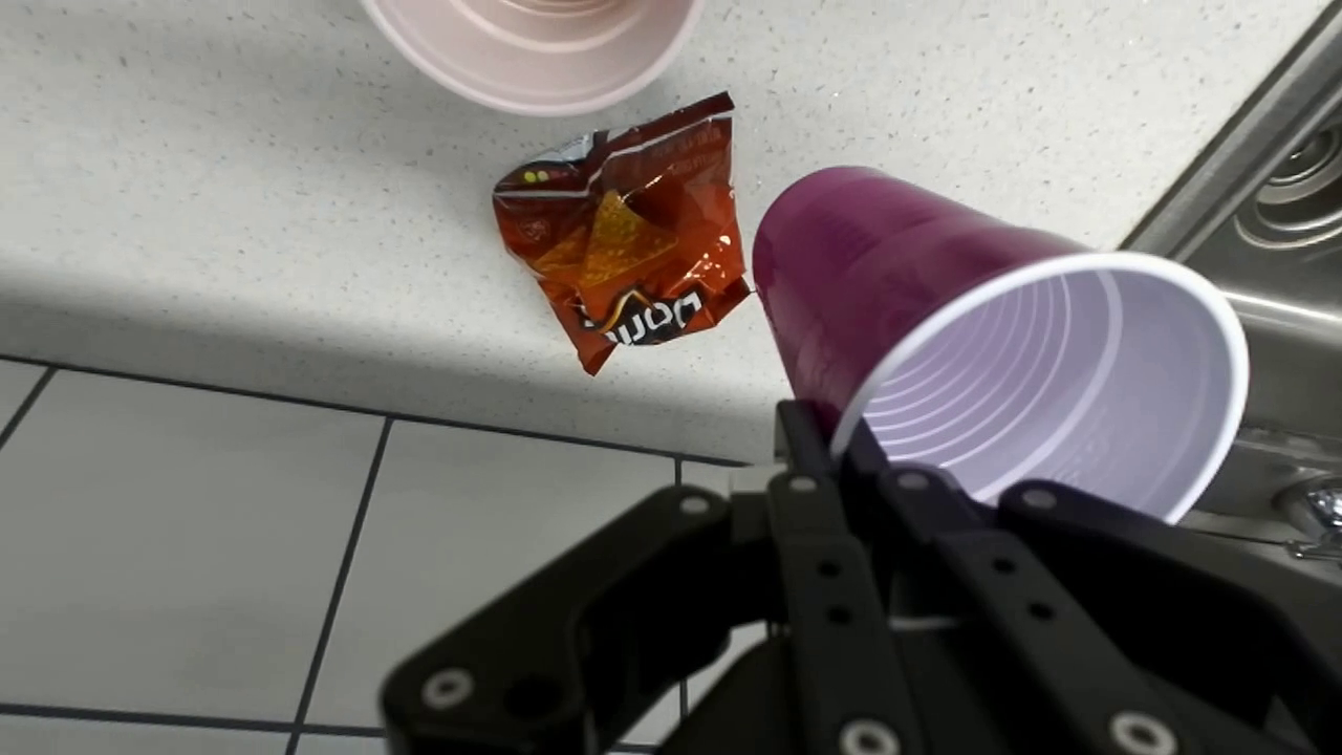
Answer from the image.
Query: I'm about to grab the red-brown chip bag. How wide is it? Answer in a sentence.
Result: A gripper closing on the red-brown chip bag needs an opening of about 9.7 cm.
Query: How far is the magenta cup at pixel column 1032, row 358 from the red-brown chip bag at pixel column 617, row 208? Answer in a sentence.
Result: From the magenta cup at pixel column 1032, row 358 to the red-brown chip bag at pixel column 617, row 208 it is 18.5 cm.
